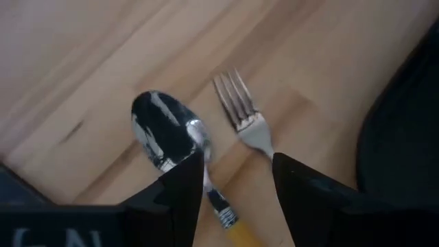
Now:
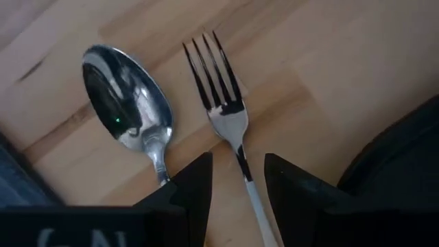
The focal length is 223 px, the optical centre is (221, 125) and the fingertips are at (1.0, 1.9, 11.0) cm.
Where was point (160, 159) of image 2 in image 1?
[207, 179]
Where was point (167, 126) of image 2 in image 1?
[205, 149]
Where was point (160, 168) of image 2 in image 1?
[209, 187]
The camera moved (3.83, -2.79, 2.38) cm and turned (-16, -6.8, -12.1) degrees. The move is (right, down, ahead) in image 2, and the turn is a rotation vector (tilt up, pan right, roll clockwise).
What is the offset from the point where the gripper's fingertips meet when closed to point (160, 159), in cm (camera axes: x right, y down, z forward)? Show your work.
Match in image 1: (207, 179)
Lens distortion: small
With the camera's turn undone = (207, 179) rotated by (16, 6.8, 12.1) degrees = (229, 115)
Parallax in x = 229 − 160 = 69 px
Pixels from centre = 229 − 221 = 8 px
Depth = (focal length × move right − pixels from centre × move ahead) / parallax = (223 × 3.83 − 8 × 2.38) / 69 = (854.09 − 19.04) / 69 = 835.05 / 69 = 12.1 cm
Right of the camera = (x − centre x) × depth / focal length = (160 − 221) × 12.1 / 223 = -3.3 cm
Down from the camera = (y − centre y) × depth / focal length = (159 − 125) × 12.1 / 223 = 1.8 cm
Offset = (right, down, depth) − fingertips = (-3.3, 1.8, 12.1) − (1.0, 1.9, 11.0) = (-4.3, -0.1, 1.1) cm
Between the fingers? maybe
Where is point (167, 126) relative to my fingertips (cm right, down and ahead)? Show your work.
Match in image 1: (205, 149)
Lens distortion: small
With the camera's turn undone = (205, 149) rotated by (16, 6.8, 12.1) degrees = (233, 86)
Parallax in x = 233 − 167 = 66 px
Pixels from centre = 233 − 221 = 12 px
Depth = (focal length × move right − pixels from centre × move ahead) / parallax = (223 × 3.83 − 12 × 2.38) / 66 = (854.09 − 28.56) / 66 = 825.53 / 66 = 12.5 cm
Right of the camera = (x − centre x) × depth / focal length = (167 − 221) × 12.5 / 223 = -3.0 cm
Down from the camera = (y − centre y) × depth / focal length = (126 − 125) × 12.5 / 223 = 0.1 cm
Offset = (right, down, depth) − fingertips = (-3.0, 0.1, 12.5) − (1.0, 1.9, 11.0) = (-4.0, -1.8, 1.5) cm
Between the fingers? no
